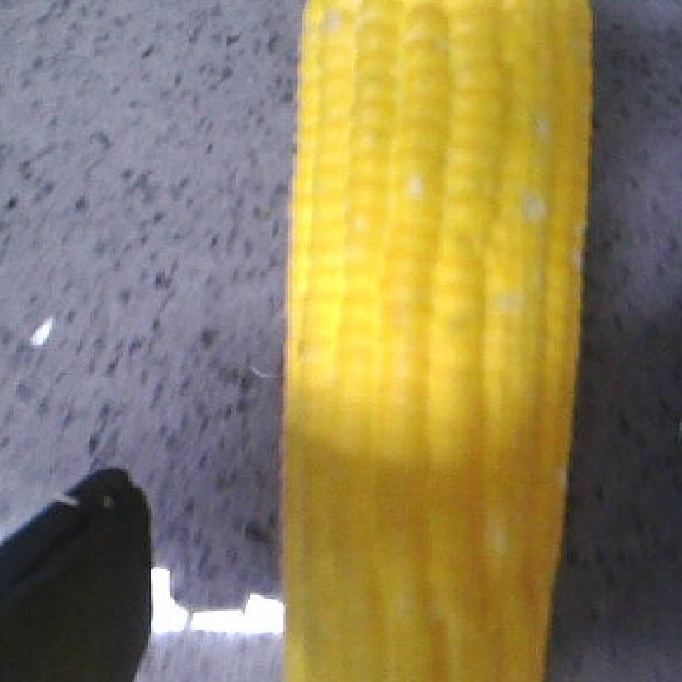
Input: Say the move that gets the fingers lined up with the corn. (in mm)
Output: Right 0 millimeters and up 27 millimeters
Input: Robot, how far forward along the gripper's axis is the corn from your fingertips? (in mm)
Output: Around 23 millimeters
